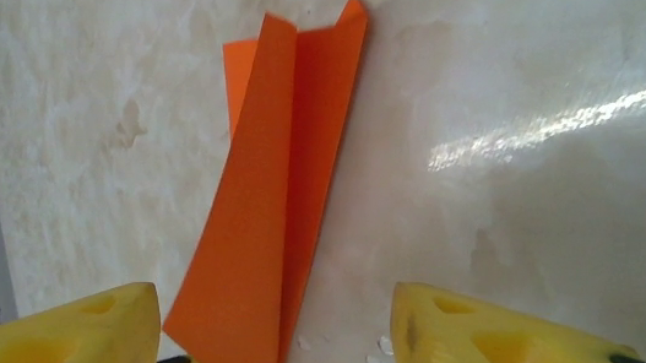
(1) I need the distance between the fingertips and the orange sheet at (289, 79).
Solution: 0.081 m
